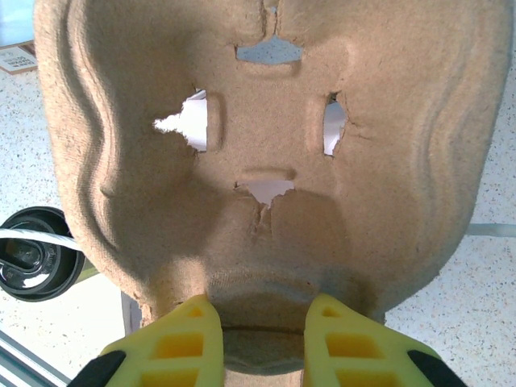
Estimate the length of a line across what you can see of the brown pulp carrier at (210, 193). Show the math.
Real size ≈ 10.2 cm
Edge pixels: (60, 193), (476, 193)
Size in the image = 476 - 60 = 416 px
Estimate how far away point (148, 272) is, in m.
0.088
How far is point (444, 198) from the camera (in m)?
0.078
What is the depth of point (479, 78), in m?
0.069
